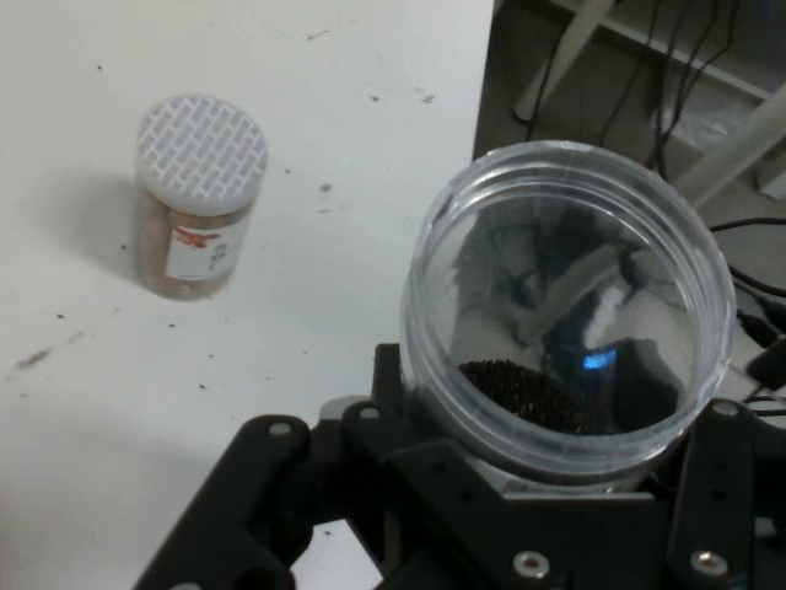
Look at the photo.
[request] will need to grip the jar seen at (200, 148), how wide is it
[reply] 0.058 m
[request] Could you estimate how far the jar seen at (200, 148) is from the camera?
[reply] 0.373 m
